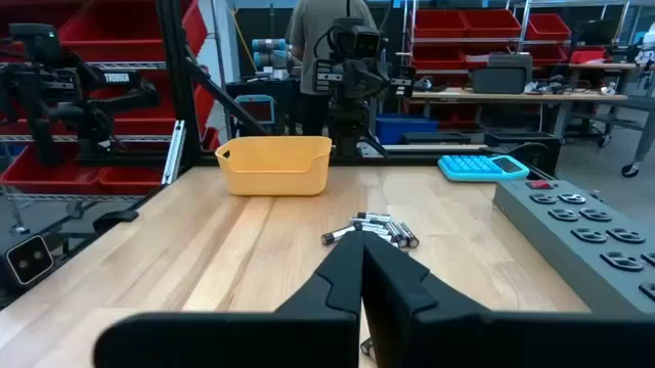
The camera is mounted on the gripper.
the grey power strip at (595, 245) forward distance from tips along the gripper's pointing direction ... 0.213m
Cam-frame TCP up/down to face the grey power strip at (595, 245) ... down
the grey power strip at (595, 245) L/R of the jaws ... right
